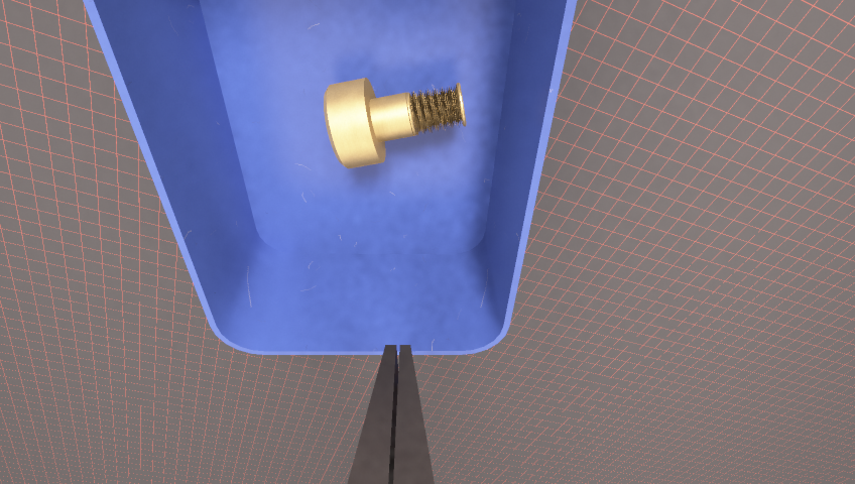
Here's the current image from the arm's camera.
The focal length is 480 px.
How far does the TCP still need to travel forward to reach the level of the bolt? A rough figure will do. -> Approx. 13 cm.
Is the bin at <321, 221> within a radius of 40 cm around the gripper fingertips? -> yes
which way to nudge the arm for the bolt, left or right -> Going by the photo, left.
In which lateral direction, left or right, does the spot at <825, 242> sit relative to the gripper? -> The spot at <825, 242>? right.
